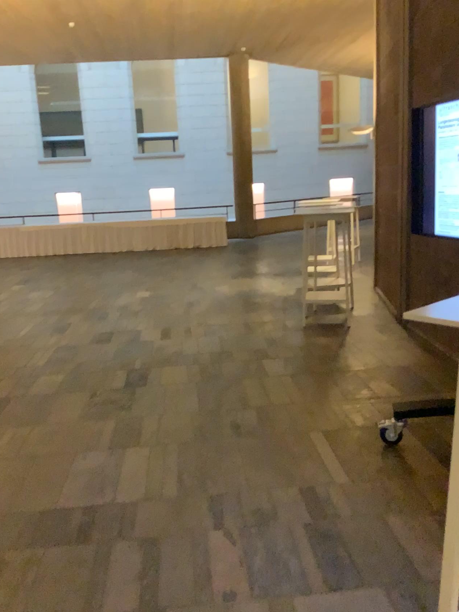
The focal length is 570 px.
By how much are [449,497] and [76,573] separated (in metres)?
1.58

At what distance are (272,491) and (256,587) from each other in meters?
0.69

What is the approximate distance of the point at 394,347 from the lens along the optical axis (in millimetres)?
5015

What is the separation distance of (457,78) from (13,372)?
4225 millimetres

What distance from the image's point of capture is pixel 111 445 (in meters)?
3.43

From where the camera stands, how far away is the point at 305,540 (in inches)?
96.8

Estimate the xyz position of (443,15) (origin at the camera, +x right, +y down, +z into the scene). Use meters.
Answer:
(1.56, -2.12, 4.17)

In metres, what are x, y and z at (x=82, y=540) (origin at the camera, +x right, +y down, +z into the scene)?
(-0.65, 1.03, 2.54)

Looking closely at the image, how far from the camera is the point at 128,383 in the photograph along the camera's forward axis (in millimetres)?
4477

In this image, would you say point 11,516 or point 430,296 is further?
point 430,296

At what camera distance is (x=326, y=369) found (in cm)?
458

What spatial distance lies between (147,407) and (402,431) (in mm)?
1702

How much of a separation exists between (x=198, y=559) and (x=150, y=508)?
1.56 ft

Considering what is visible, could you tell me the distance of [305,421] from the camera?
3.66m

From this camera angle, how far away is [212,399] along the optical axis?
4100 millimetres

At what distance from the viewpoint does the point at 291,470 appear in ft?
10.0

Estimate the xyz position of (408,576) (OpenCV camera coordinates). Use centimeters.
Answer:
(68, 103, 222)

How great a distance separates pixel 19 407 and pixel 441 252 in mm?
3499

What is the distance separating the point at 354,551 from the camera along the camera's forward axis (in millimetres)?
2370
